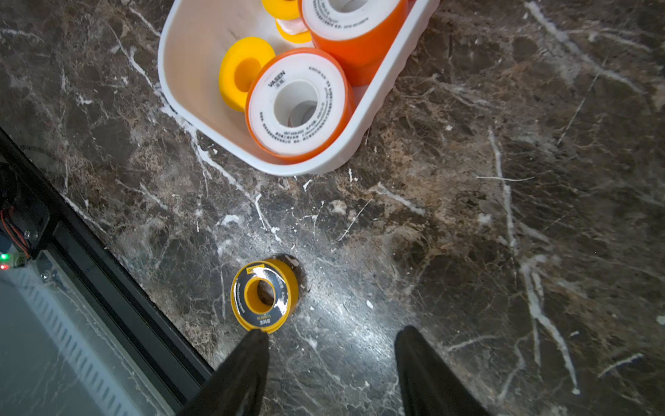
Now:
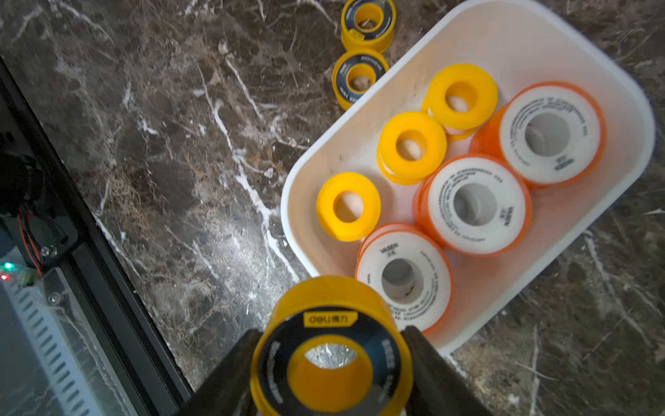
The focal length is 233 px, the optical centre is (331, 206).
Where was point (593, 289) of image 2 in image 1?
[549, 57]
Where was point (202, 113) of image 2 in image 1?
[122, 65]
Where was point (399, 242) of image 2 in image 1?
[285, 68]
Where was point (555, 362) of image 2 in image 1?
[523, 159]
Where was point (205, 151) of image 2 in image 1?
[132, 98]
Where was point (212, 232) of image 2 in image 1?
[153, 168]
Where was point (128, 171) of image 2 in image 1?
[78, 146]
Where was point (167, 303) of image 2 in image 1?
[132, 248]
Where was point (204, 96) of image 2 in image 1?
[120, 50]
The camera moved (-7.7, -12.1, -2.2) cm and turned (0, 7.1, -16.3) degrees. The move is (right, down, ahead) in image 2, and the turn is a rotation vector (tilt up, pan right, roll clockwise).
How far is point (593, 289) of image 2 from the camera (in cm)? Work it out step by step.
Match in image 1: (549, 57)
Lens distortion: small, but non-square pixels can throw off triangulation
Depth ≈ 20.4 cm
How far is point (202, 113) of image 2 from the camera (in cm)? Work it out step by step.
Match in image 1: (122, 65)
Lens distortion: small, but non-square pixels can throw off triangulation
Depth ≈ 26.4 cm
